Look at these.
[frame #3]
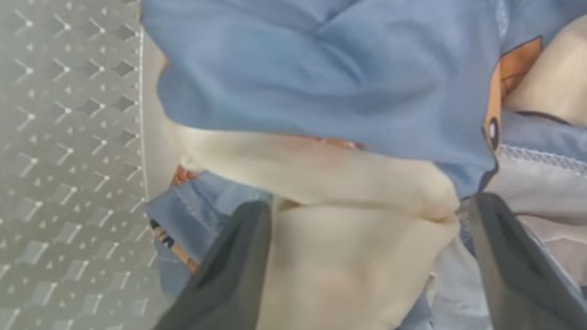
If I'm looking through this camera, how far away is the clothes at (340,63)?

0.106 m

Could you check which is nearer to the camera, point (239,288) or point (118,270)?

point (239,288)

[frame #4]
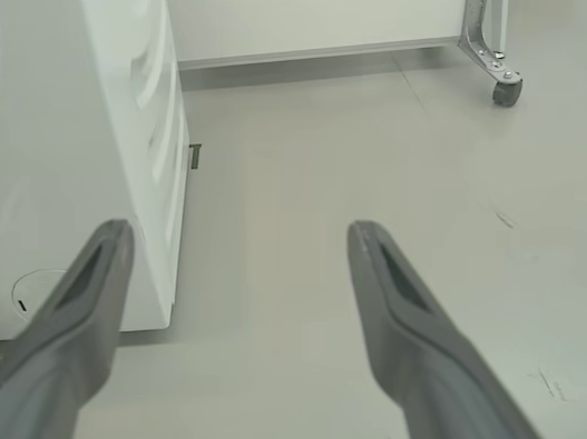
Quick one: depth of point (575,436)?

0.546 m

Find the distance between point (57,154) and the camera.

0.455 m

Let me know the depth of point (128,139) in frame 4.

0.494 m

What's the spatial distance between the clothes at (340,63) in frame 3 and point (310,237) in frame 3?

0.036 m

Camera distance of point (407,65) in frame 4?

1.232 m

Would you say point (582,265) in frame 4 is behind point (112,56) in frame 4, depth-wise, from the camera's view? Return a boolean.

true

